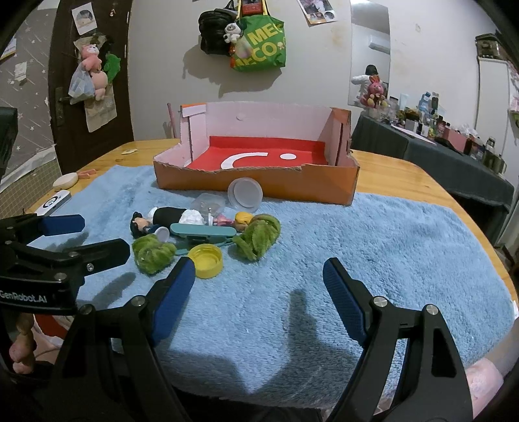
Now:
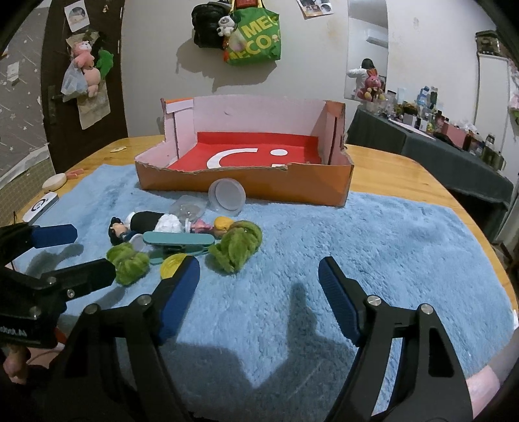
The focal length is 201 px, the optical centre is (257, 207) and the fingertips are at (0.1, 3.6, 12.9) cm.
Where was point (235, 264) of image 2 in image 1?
[257, 252]
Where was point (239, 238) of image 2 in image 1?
[262, 228]
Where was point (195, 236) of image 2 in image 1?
[218, 228]
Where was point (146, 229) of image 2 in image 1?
[172, 222]
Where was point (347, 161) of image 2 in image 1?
[354, 163]
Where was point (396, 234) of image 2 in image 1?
[399, 229]
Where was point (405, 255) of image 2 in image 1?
[408, 248]
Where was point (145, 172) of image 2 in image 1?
[164, 171]
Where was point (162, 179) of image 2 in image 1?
[181, 178]
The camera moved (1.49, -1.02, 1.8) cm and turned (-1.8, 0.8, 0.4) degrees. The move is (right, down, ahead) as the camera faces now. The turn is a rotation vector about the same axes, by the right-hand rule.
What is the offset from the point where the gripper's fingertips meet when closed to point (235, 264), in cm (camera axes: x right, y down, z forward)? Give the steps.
Same point in image 1: (257, 252)
Lens distortion: too large to triangulate
Depth ≈ 14.5 cm
Right of the camera ≈ -1.7 cm
Down from the camera ≈ 4.3 cm
From the fingertips = (right, down, depth) - fingertips = (-1.7, 4.3, 14.5) - (0.1, 3.6, 12.9) = (-1.8, 0.7, 1.6) cm
Between the fingers? maybe
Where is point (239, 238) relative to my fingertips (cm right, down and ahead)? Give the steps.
Same point in image 1: (262, 228)
Lens distortion: small
Corrected for the turn = (262, 228) rotated by (1.8, -0.8, -0.4) degrees = (259, 222)
Shift in x = 259 - 239 = 20 px
Pixels from centre = 259 - 257 = 2 px
Depth = (focal length × move right - pixels from centre × move ahead) / shift = (201 × 1.49 - 2 × 1.8) / 20 = (299.49 - 3.6) / 20 = 295.89 / 20 = 14.8 cm
Right of the camera = (x - centre x) × depth / focal length = (239 - 257) × 14.8 / 201 = -1.3 cm
Down from the camera = (y - centre y) × depth / focal length = (238 - 207) × 14.8 / 201 = 2.3 cm
From the fingertips = (right, down, depth) - fingertips = (-1.3, 2.3, 14.8) - (0.1, 3.6, 12.9) = (-1.4, -1.3, 1.9) cm
Between the fingers? no
